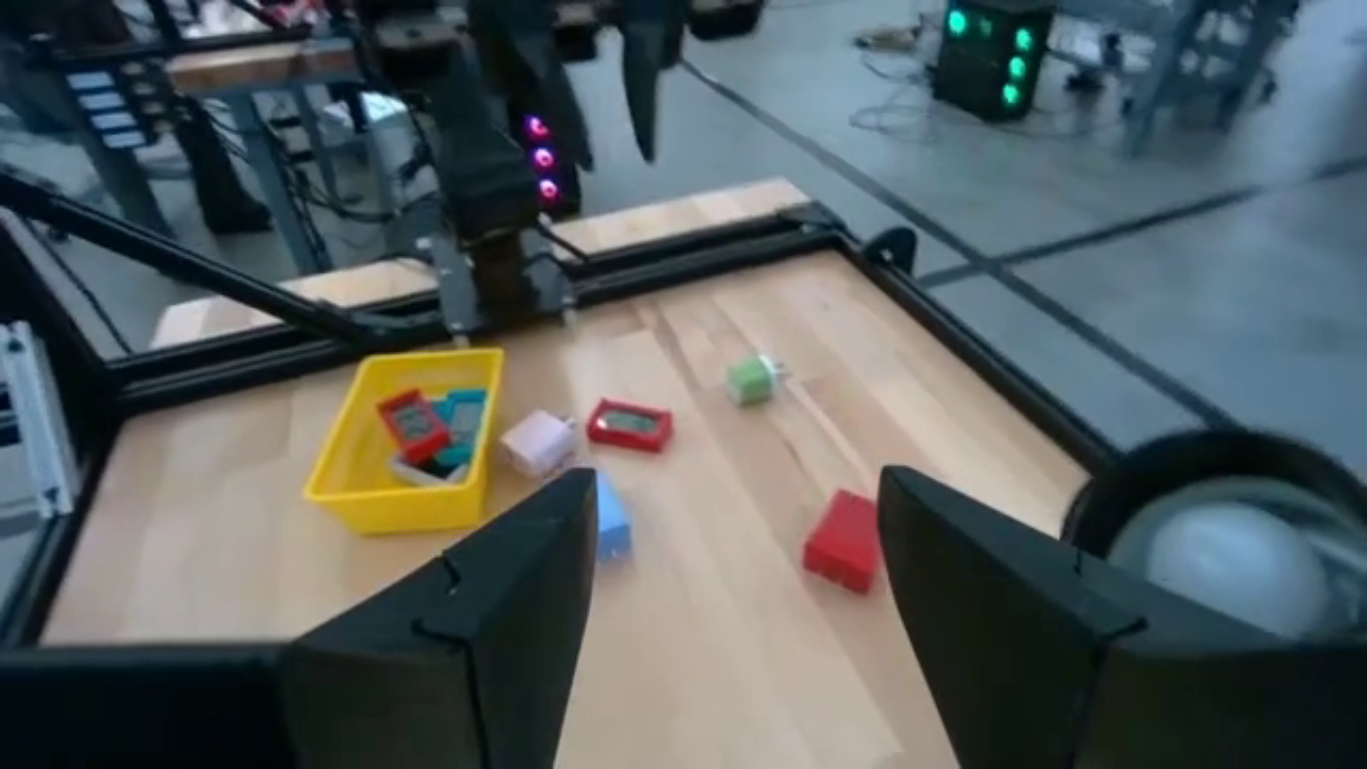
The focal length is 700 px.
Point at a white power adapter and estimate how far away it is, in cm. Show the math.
Position in the image: (539, 441)
Edge pixels: (512, 465), (569, 420)
Size in the image = √((569 - 512)² + (465 - 420)²) = 73 px
True size ≈ 5.5 cm
Depth = focal length × true size / size in the image = 700 × 5.5 / 73 = 52.7 cm
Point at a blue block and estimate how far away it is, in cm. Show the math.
Position in the image: (614, 526)
Edge pixels: (613, 485), (613, 558)
Size in the image = 558 - 485 = 73 px
True size ≈ 5.1 cm
Depth = focal length × true size / size in the image = 700 × 5.1 / 73 = 48.9 cm
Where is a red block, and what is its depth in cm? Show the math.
Position in the image: (842, 552)
Edge pixels: (831, 580), (868, 499)
Size in the image = √((868 - 831)² + (580 - 499)²) = 89 px
True size ≈ 6.0 cm
Depth = focal length × true size / size in the image = 700 × 6.0 / 89 = 47.2 cm
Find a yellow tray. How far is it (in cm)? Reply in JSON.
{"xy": [381, 505], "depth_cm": 45.9}
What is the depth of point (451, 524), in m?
0.490
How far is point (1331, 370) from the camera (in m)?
1.845
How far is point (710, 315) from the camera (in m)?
0.692
